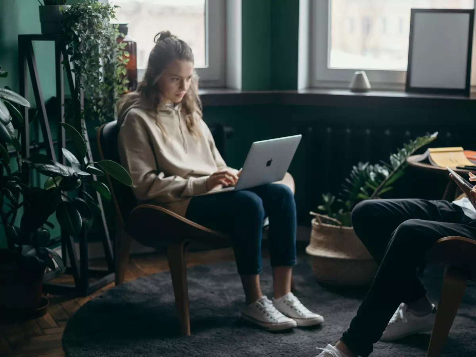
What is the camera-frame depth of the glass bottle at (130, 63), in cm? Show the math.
Edges: (119, 23), (135, 89)
Physical span across the line of sight: about 31.5 cm
Apparent span = sqrt((135 - 119)^2 + (89 - 23)^2) = 68 px
Focal length: about 630 px
Distance from the camera = focal length * physical span / apparent span = 630 * 31.5 / 68 = 291.8 cm
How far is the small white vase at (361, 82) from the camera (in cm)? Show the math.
Edges: (360, 70), (360, 92)
Physical span across the line of sight: about 11.3 cm
Apparent span = 92 - 70 = 22 px
Distance from the camera = focal length * physical span / apparent span = 630 * 11.3 / 22 = 323.6 cm
